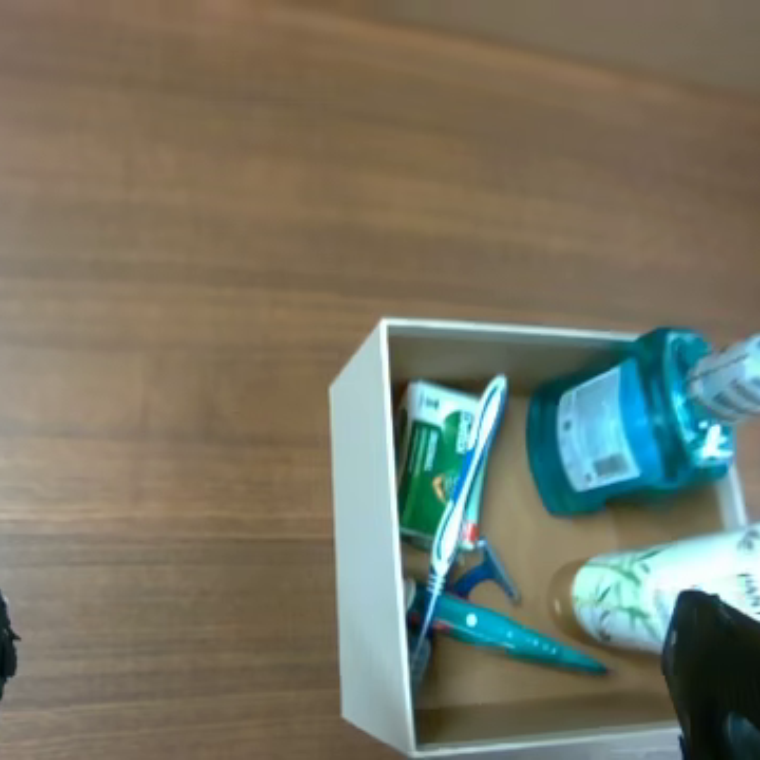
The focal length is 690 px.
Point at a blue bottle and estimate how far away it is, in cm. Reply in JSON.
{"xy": [632, 421], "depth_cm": 33.7}
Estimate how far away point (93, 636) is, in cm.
34.2
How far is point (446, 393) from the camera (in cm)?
40.2
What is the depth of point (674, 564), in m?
0.314
